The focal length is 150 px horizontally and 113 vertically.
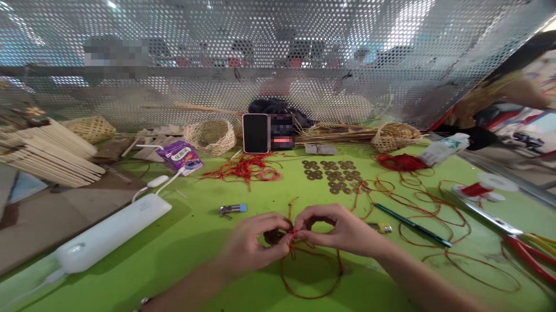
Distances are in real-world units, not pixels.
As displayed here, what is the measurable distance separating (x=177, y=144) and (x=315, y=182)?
0.367 meters

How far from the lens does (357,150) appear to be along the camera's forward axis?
50.4 centimetres

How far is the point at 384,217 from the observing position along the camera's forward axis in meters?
0.307

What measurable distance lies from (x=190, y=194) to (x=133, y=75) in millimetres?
522

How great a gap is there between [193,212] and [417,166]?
58.8 cm

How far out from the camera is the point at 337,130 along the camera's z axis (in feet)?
1.885

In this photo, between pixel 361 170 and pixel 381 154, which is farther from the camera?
pixel 381 154

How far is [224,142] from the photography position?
0.418m

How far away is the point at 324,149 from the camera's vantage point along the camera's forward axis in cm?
47.7

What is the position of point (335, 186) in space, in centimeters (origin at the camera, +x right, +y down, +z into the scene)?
(14.6, 10.2, 37.7)

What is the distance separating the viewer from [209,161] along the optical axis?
0.450 metres

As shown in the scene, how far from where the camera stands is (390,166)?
1.439 ft

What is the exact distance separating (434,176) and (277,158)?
0.441m

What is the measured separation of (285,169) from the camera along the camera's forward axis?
422 millimetres

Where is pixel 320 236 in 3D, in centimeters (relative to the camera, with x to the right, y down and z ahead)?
(5.3, 13.4, 19.0)

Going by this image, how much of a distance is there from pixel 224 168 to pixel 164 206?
167mm

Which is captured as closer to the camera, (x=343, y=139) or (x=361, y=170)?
(x=361, y=170)

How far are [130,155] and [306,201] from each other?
57.4cm

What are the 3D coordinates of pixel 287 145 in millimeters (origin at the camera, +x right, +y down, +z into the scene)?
(31, -45, 481)

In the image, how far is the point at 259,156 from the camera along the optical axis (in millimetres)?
469
